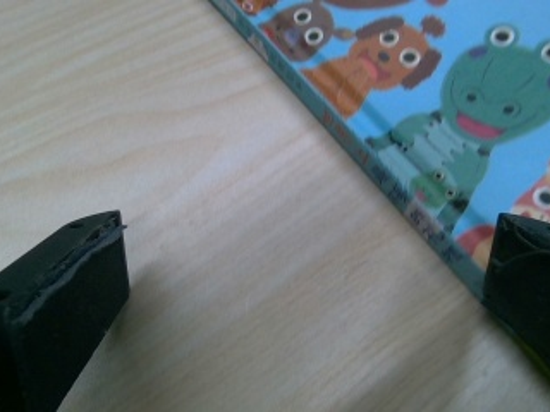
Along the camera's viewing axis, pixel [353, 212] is 11.5 cm out.
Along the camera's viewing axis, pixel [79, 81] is 13.2 cm out.
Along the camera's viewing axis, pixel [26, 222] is 10.7 cm out.
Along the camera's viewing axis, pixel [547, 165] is 10.2 cm out.
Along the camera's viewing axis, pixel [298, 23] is 14.5 cm out.
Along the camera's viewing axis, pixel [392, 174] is 10.3 cm out.
